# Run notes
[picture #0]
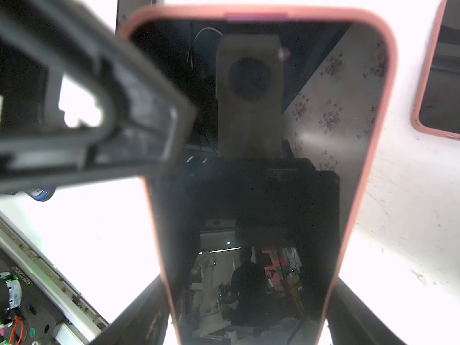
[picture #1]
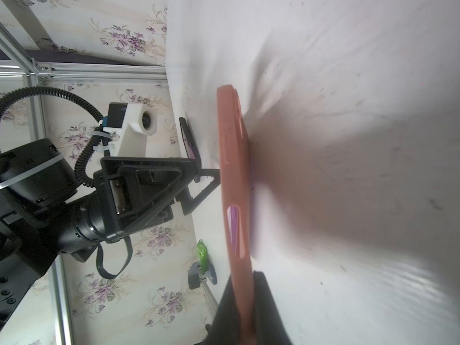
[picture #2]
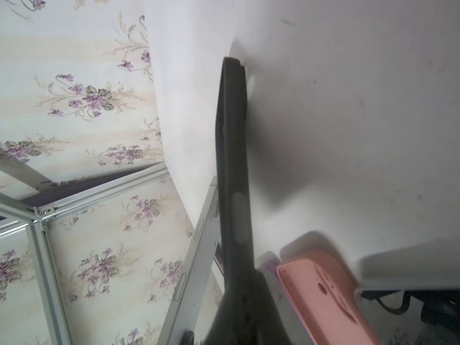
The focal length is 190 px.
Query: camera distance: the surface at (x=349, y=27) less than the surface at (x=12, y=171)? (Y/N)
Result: Y
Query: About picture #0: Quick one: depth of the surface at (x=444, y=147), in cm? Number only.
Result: 18.0
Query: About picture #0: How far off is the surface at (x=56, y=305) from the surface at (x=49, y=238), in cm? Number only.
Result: 8.9
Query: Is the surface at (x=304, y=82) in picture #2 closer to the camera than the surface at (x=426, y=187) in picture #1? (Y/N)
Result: N
